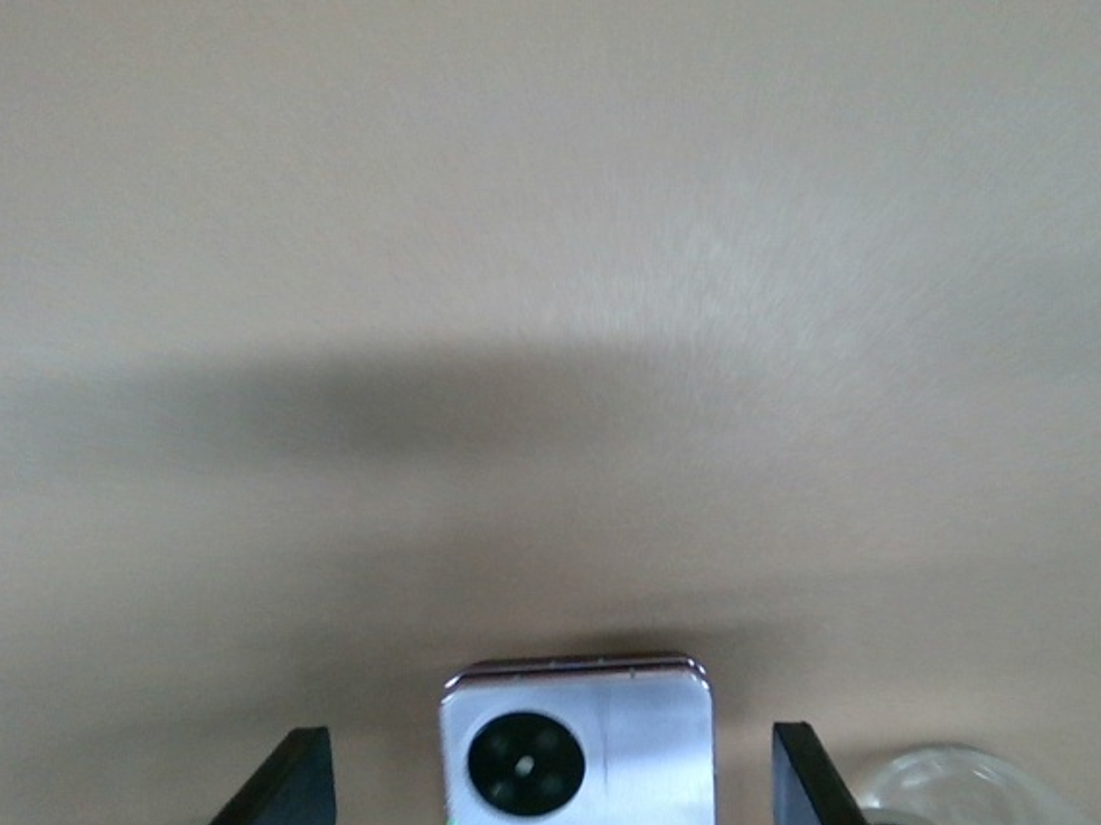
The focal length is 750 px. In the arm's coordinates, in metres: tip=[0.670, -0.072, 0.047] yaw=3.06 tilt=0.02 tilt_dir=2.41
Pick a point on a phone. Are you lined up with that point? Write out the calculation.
Phone: pixel (579, 760)
Where the gripper would land: (559, 664)
Gap right in the picture ≈ 0.005 m
Gap up in the picture ≈ -0.026 m
Picture right, in the arm's axes = (cos(yaw), sin(yaw)) = (cos(3.06), sin(3.06)) = (-0.997, 0.082)
Picture up, in the arm's axes = (-sin(yaw), cos(yaw)) = (-0.082, -0.997)
Move = gap right × picture right + gap up × picture up = 0.005 × (-0.997, 0.082) + (-0.026) × (-0.082, -0.997) = (-0.003, 0.026) m
Goal = tip + move = (0.670, -0.072) + (-0.003, 0.026) = (0.667, -0.046) m
Distance to move = √((-0.003)² + 0.026²) = 0.026 m
Lined up (within 0.02 m)? 0.026 ≥ 0.02, so no
